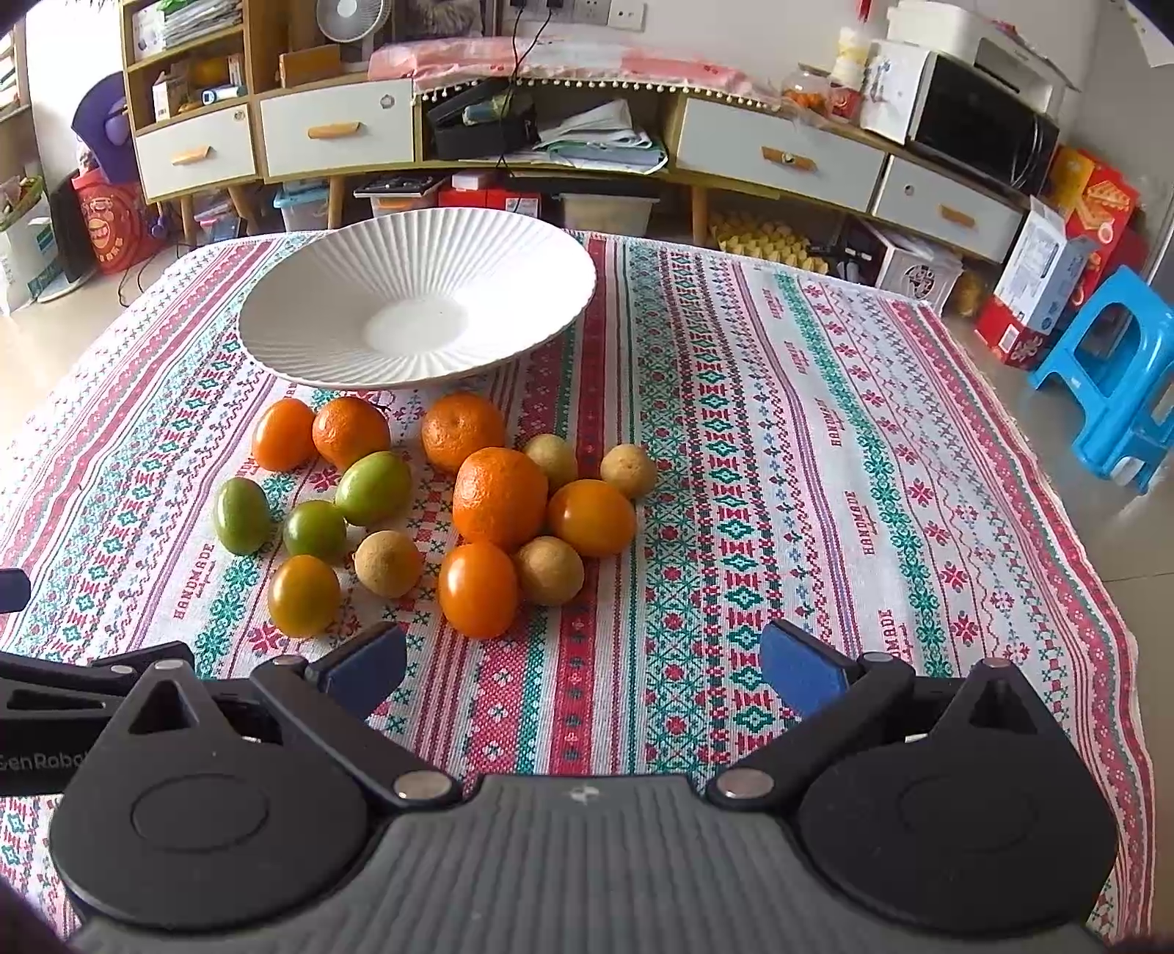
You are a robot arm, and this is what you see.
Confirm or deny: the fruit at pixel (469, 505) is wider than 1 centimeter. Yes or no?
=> Yes
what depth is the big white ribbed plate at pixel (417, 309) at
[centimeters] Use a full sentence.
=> The distance between the lens and the big white ribbed plate at pixel (417, 309) is 31.9 centimeters.
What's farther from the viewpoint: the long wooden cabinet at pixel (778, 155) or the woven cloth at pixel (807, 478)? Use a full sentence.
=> Between the long wooden cabinet at pixel (778, 155) and the woven cloth at pixel (807, 478), the greater distance from the camera belongs to the long wooden cabinet.
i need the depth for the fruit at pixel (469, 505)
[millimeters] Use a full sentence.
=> The fruit at pixel (469, 505) appears at a camera distance of 199 millimeters.
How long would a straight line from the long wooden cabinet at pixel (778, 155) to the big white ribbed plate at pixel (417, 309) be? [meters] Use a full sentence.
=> Between the long wooden cabinet at pixel (778, 155) and the big white ribbed plate at pixel (417, 309), the distance is 0.997 meters.
